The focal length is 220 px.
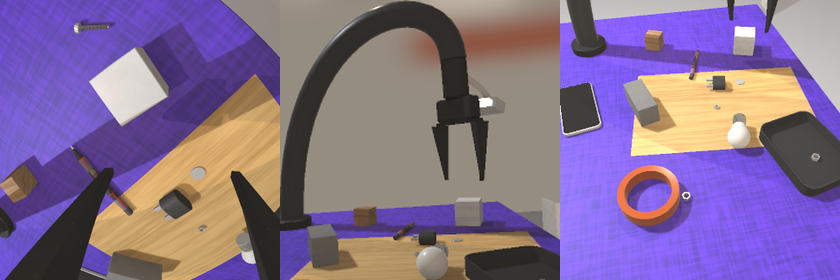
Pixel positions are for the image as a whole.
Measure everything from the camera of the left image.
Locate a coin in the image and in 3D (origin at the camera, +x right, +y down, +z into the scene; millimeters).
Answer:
[197,173], at (74, 44, 271)

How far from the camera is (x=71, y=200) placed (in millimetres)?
322

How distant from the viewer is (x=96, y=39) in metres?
0.221

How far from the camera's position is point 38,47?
23.3 centimetres

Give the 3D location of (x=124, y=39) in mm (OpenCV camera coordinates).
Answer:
(-20, -109, 218)

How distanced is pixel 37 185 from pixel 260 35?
1.132 metres

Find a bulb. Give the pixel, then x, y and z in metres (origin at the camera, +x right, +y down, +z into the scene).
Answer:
(245, 247), at (0.161, 0.177, 0.285)

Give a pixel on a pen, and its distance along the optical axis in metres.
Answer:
[110, 190], 0.291 metres

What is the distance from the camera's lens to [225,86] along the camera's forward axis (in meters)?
0.224

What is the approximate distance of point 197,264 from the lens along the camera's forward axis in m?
0.358

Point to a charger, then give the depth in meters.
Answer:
(174, 205), 0.272 meters

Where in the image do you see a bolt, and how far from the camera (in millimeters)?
(80, 27), 210 millimeters

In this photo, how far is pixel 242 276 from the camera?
0.374 meters

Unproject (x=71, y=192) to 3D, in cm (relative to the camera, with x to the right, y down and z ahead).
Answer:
(-10.6, 7.9, 31.5)

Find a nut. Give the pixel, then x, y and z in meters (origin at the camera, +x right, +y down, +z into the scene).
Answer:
(201, 229), at (0.094, 0.145, 0.315)

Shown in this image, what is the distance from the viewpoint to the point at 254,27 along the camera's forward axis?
869mm

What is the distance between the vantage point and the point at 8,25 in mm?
224

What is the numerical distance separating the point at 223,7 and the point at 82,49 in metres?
0.164
